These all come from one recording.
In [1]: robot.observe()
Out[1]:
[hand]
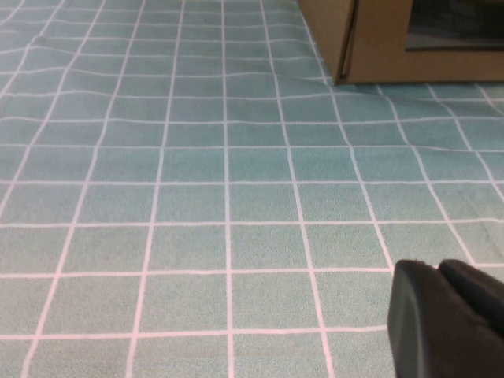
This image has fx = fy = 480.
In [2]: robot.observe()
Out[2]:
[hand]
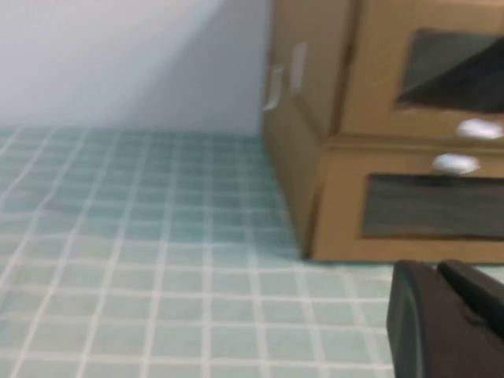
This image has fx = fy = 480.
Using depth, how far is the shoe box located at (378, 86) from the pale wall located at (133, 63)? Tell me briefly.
About 0.438 m, straight-line.
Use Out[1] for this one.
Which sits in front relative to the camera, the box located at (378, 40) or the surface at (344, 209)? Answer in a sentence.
The surface at (344, 209) is closer.
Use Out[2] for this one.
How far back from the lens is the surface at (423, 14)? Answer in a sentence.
The camera is 0.399 m from the surface at (423, 14).
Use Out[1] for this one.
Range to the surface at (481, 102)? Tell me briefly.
Maybe 0.421 m.
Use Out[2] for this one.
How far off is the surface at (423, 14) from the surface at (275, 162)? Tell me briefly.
About 0.312 m apart.
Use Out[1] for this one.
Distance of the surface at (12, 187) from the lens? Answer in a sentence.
I'd estimate 0.320 m.
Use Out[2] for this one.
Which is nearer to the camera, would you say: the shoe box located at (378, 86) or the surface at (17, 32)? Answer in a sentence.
The shoe box located at (378, 86) sits closer.
